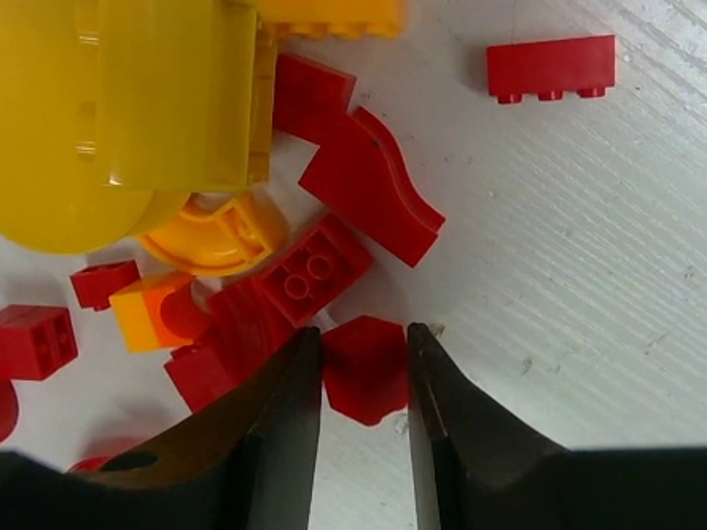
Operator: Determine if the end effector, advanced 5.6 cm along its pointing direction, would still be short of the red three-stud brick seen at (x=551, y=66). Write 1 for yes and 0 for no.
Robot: 0
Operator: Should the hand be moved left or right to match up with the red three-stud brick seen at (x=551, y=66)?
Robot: Right.
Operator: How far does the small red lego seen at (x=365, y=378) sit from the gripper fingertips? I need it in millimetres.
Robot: 9 mm.
